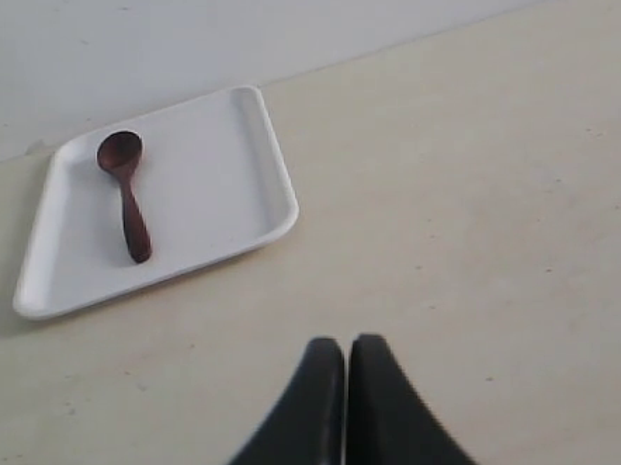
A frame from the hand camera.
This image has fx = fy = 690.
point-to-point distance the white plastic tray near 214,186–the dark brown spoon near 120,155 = 108 millimeters.
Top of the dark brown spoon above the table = 19 millimeters.
